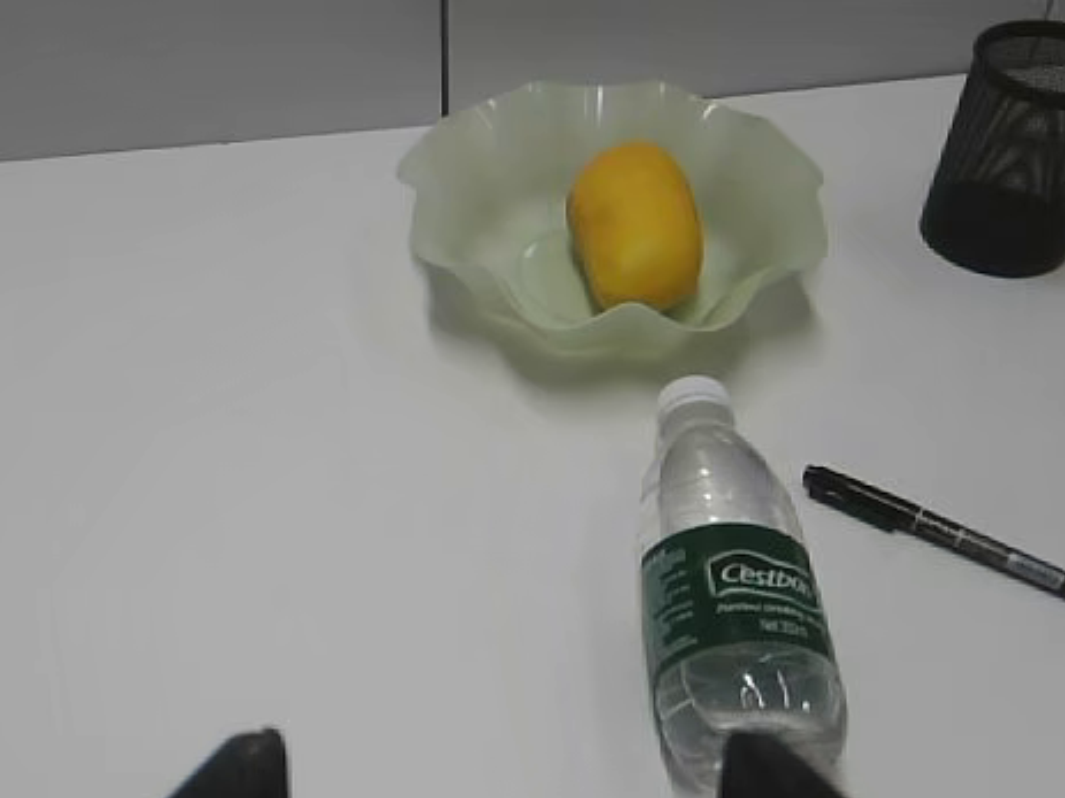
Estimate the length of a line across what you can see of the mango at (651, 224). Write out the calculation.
True span ≈ 6.1 cm
Endpoints: (575, 248), (696, 211)
Span in pixels = √((696 - 575)² + (248 - 211)²) = 127 px
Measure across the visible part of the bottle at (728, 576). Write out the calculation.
True span ≈ 5.4 cm
Endpoints: (642, 592), (807, 563)
Span in pixels = √((807 - 642)² + (592 - 563)²) = 168 px
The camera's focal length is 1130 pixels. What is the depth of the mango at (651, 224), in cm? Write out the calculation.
Distance = focal length × true span / span in pixels = 1130 × 6.1 / 127 = 54.3 cm
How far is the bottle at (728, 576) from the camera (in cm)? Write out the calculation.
Distance = focal length × true span / span in pixels = 1130 × 5.4 / 168 = 36.3 cm
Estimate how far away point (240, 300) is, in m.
0.579
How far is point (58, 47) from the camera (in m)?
0.627
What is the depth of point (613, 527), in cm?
47.1
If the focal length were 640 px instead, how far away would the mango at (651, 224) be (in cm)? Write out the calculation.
Distance = focal length × true span / span in pixels = 640 × 6.1 / 127 = 30.7 cm
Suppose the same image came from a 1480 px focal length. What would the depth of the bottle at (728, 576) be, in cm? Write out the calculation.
Distance = focal length × true span / span in pixels = 1480 × 5.4 / 168 = 47.6 cm
